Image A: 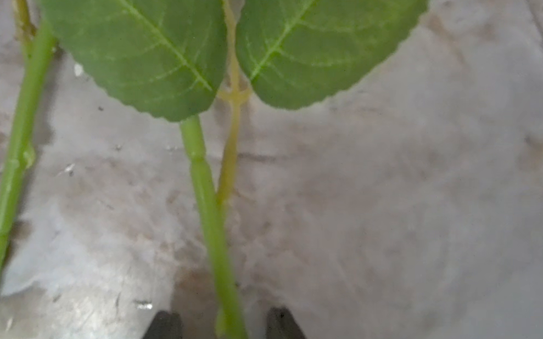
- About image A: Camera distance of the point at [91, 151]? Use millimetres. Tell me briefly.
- 93 millimeters or so.
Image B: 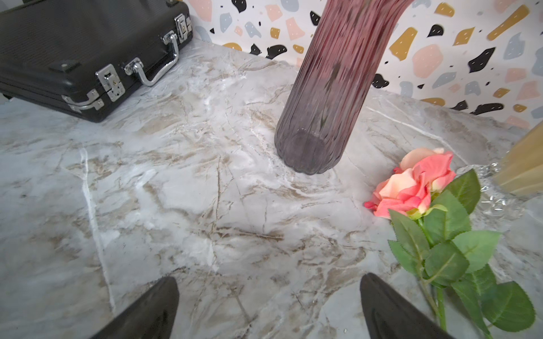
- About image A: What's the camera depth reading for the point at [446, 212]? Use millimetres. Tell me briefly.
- About 104 millimeters.
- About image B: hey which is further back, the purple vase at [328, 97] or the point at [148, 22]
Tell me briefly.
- The point at [148, 22] sits farther back.
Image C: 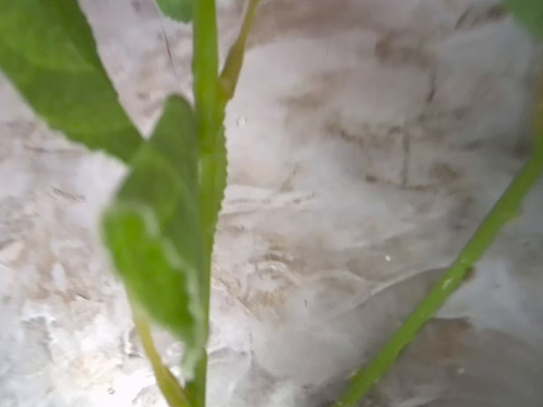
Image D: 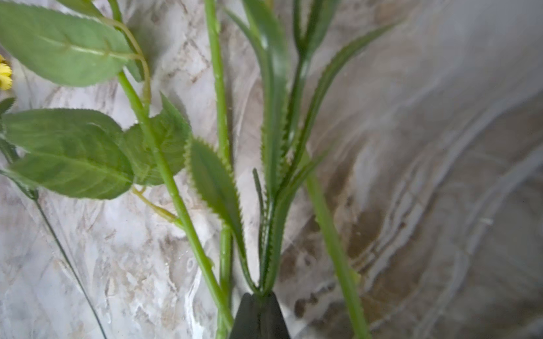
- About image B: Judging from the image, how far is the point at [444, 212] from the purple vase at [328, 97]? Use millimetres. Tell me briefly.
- Close to 180 millimeters.
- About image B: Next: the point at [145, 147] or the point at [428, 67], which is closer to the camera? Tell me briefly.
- The point at [145, 147], by the look of it.
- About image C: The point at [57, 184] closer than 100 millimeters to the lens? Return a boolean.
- False
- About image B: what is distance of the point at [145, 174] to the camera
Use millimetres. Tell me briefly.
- 245 millimeters.
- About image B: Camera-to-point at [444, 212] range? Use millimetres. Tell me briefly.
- The depth is 215 millimeters.
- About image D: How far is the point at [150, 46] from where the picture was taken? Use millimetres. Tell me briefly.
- I'd say 131 millimeters.
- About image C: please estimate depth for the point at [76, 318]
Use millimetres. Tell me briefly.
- About 155 millimeters.
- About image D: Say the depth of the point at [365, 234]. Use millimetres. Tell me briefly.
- 84 millimeters.
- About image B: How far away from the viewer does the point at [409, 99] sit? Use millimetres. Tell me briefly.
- I'd say 415 millimeters.
